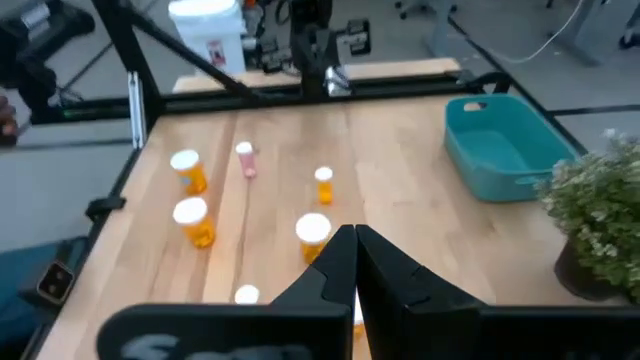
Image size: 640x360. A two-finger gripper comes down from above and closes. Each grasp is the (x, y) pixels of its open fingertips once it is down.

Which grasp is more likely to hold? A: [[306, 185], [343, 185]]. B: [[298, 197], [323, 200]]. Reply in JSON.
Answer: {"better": "A", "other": "slips"}

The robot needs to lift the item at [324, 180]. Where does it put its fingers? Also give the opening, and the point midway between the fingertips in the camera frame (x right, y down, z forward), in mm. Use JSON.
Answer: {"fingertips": [[310, 188], [338, 186]], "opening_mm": 45, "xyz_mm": [4, 10, 514]}

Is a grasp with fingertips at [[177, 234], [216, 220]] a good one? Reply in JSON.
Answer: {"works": true}

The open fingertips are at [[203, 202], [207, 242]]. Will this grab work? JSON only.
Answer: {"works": true}

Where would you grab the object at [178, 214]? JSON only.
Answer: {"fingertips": [[174, 234], [217, 213]]}

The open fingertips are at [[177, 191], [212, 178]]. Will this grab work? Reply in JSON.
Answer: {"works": false, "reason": "slips"}

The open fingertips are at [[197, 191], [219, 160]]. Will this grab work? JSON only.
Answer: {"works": false, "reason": "slips"}

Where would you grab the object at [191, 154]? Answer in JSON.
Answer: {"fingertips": [[171, 180], [208, 165]]}

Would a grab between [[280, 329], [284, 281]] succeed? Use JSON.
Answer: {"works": false, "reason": "misses"}

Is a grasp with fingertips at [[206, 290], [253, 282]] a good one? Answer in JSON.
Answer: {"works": false, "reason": "misses"}

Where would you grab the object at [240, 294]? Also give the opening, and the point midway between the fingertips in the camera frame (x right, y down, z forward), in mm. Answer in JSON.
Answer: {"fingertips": [[234, 309], [269, 301]], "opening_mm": 41, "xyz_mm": [-82, 146, 382]}

